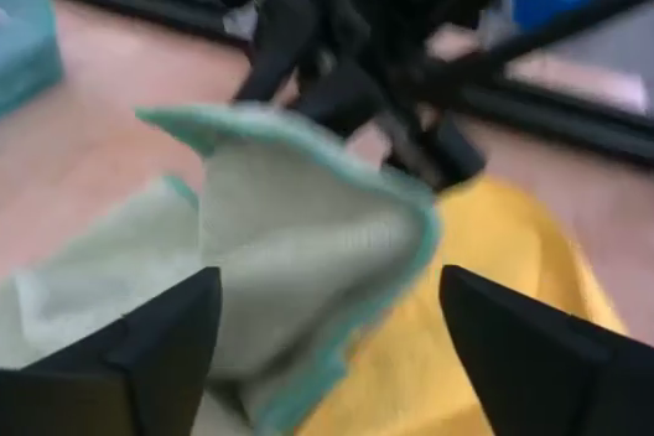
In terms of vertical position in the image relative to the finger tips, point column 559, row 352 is further down.
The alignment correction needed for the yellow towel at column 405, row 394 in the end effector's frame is 4.1 centimeters right and 8.8 centimeters down.
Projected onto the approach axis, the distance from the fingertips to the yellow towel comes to 5.2 centimeters.
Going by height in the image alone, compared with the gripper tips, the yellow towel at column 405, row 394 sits lower.
